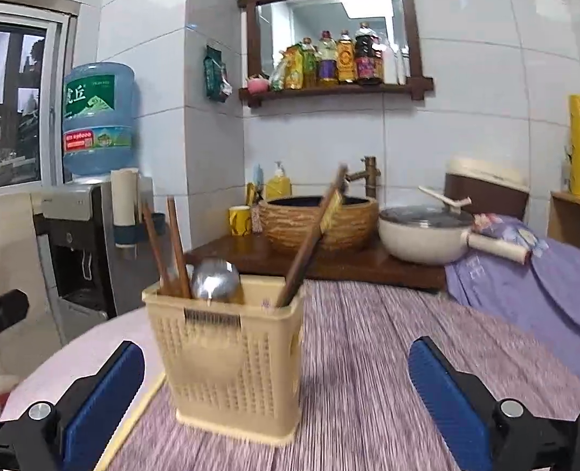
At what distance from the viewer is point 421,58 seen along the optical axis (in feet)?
3.453

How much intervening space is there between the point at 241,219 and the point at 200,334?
99.7cm

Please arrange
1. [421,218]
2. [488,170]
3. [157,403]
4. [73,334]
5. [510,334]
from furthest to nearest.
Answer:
1. [73,334]
2. [488,170]
3. [421,218]
4. [510,334]
5. [157,403]

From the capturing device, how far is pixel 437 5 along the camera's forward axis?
0.973 metres

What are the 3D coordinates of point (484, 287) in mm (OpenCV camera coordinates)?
(473, 122, 700)

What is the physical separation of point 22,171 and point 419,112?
1482 mm

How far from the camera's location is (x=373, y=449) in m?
0.265

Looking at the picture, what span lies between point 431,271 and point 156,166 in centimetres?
93.1

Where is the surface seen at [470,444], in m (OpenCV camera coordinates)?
(0.047, 0.053, 0.063)

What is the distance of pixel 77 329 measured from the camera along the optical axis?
992 millimetres

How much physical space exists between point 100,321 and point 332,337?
81.4 centimetres

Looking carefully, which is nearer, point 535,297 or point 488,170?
point 535,297

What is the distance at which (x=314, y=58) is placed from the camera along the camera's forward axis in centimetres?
113.0

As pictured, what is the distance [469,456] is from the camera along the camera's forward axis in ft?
0.202

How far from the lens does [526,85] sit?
930mm

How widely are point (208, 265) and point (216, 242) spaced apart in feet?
2.824

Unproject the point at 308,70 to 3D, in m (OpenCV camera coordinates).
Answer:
(0.072, -0.625, 1.143)

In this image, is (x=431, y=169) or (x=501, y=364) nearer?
(x=501, y=364)

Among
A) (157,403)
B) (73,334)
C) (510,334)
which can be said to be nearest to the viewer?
(157,403)

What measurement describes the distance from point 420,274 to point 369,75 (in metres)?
0.696

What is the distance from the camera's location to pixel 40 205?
92.5cm

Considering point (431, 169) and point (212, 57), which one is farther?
point (431, 169)

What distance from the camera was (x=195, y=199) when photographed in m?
1.087
